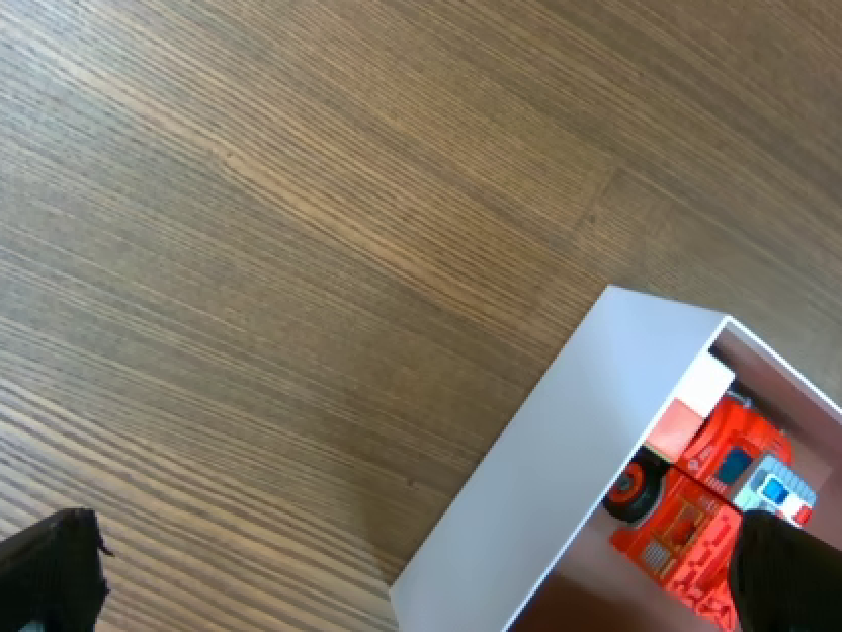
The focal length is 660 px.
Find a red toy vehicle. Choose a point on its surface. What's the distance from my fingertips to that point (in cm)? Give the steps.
Where the fingertips would meet: pixel (414, 542), depth ≈ 9.5 cm
Red toy vehicle: pixel (683, 497), depth ≈ 30.1 cm
Ahead = object depth − fingertip depth = 30.1 − 9.5 = 20.6 cm
Right of the fingertips ≈ 12.1 cm
Down from the fingertips ≈ 5.2 cm
Straight-line distance = √(ahead² + right² + down²) = √(20.6² + 12.1² + 5.2²) = 24.5 cm
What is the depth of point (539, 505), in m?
0.265
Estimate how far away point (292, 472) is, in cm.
30.7
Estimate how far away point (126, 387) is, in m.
0.285
